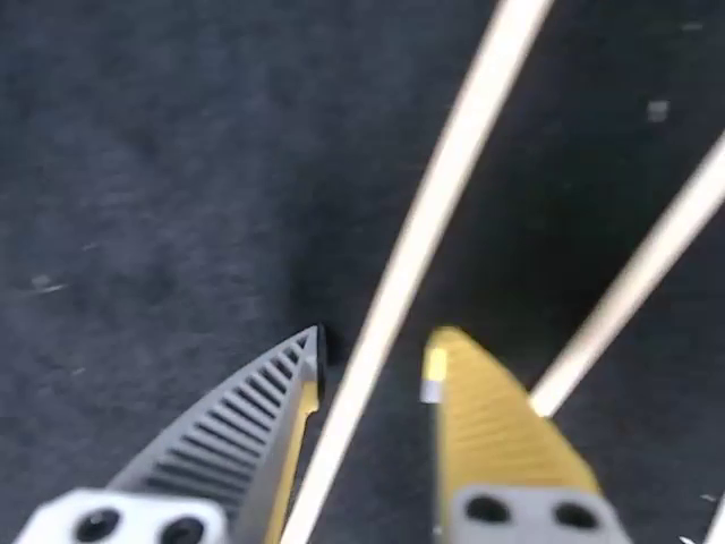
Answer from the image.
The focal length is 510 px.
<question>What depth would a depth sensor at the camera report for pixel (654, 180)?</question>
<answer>11.9cm.</answer>
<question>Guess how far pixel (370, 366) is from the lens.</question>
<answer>Looks like 14.4cm.</answer>
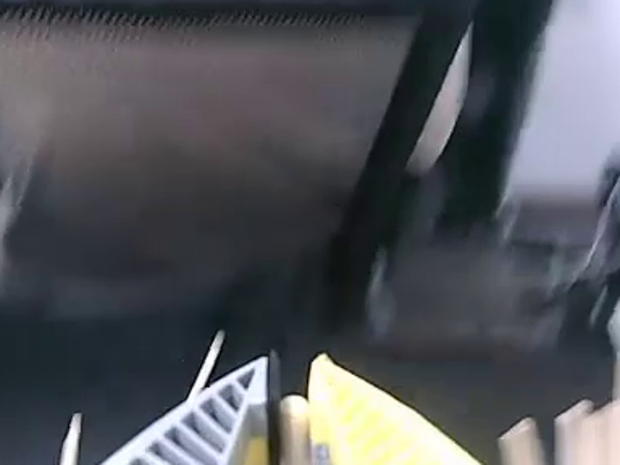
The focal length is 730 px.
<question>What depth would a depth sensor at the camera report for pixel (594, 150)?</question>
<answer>203.9cm.</answer>
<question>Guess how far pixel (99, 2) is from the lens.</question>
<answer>Looks like 46.0cm.</answer>
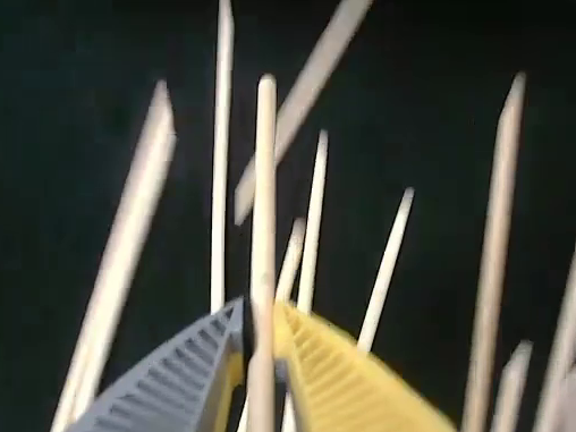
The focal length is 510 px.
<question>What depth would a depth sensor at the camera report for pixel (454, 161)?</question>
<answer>24.7cm.</answer>
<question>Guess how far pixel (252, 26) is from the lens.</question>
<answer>Looks like 26.8cm.</answer>
